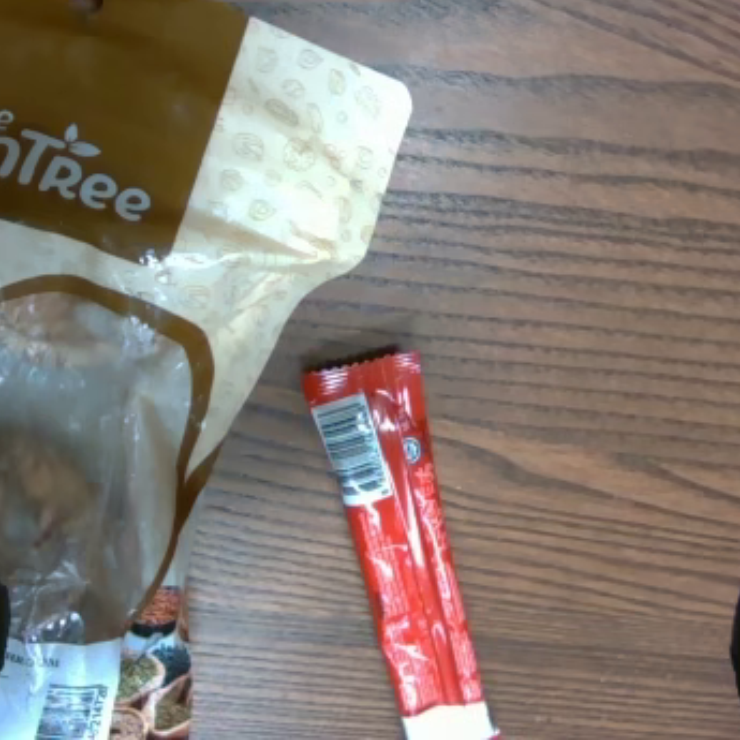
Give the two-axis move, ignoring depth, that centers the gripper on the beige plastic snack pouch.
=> left: 6.9 cm / up: 4.3 cm
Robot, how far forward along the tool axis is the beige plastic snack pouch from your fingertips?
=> 7.9 cm
